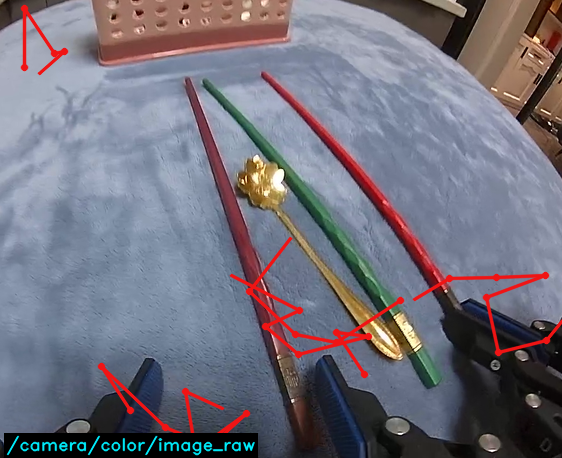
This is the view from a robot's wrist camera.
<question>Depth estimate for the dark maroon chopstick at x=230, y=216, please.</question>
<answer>15.8 cm.</answer>
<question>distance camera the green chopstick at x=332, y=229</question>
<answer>16.6 cm.</answer>
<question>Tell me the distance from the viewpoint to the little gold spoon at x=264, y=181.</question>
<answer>16.4 cm.</answer>
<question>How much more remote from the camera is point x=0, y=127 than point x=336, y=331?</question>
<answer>3.3 cm.</answer>
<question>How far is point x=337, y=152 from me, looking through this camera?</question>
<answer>20.2 cm.</answer>
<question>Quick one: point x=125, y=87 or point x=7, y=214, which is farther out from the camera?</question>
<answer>Point x=125, y=87.</answer>
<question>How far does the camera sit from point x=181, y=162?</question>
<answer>17.5 cm.</answer>
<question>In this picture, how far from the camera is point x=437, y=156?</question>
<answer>22.9 cm.</answer>
